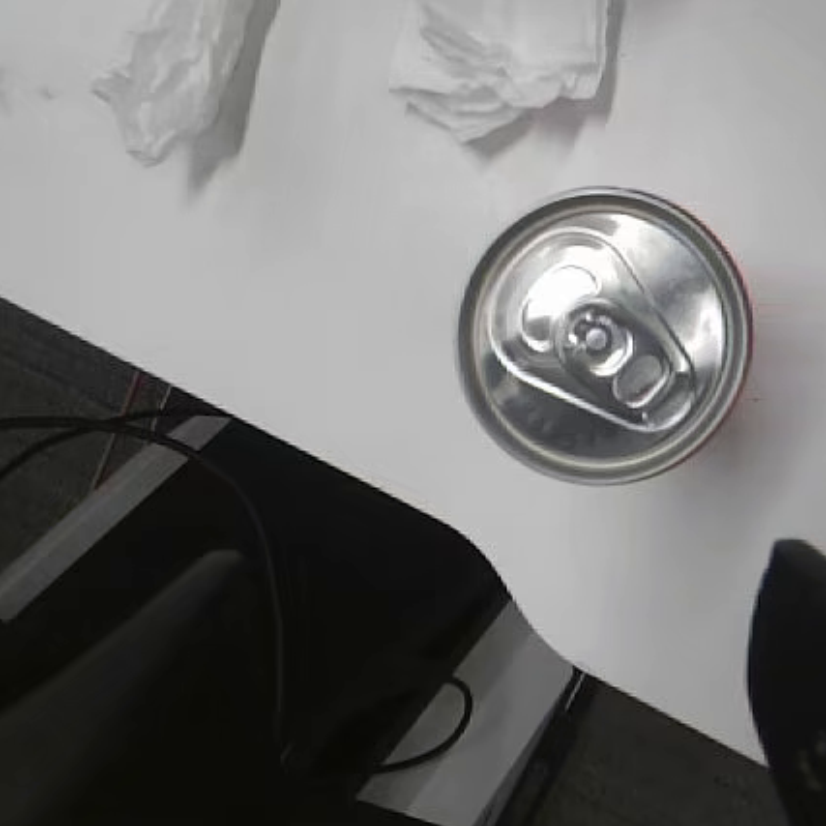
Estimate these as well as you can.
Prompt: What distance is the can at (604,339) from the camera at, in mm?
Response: The camera is 172 millimeters from the can at (604,339).

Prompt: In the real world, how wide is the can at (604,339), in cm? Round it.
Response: Best guess: 5 centimeters.

